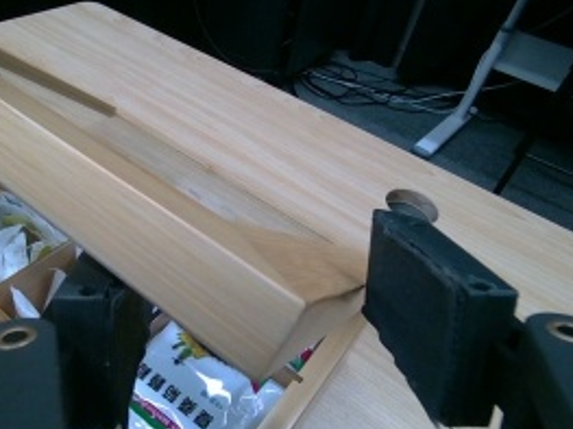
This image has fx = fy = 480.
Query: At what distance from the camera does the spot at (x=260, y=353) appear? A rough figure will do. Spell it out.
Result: six centimetres
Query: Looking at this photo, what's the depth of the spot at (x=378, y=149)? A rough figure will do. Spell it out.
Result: fifty-three centimetres
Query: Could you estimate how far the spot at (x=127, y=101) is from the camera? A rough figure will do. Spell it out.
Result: forty-nine centimetres
